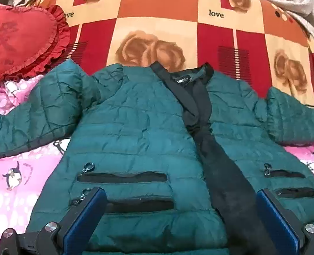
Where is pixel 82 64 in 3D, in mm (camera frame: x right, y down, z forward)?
(-227, -190, 483)

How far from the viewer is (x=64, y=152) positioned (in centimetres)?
25.8

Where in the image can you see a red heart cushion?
(6, 42)

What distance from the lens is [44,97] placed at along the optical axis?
0.290 meters

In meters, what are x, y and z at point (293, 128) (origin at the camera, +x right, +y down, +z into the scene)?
(0.367, -0.006, 0.379)

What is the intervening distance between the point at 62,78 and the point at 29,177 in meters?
0.193

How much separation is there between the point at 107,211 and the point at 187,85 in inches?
14.36

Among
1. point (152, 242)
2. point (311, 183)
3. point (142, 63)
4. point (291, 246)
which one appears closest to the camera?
point (291, 246)

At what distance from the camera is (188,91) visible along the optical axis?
423 millimetres

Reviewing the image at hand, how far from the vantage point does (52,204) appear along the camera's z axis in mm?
161

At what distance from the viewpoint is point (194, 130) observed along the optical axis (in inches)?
13.32

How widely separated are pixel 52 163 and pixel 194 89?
350 mm

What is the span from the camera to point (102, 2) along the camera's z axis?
1.571ft

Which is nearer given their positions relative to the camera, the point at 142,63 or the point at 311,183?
the point at 311,183

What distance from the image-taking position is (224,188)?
0.200m

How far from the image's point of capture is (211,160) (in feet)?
0.835

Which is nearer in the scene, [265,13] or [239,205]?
[239,205]

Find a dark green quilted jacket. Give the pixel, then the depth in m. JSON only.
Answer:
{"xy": [142, 138], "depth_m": 0.280}

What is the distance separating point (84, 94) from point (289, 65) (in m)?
0.691
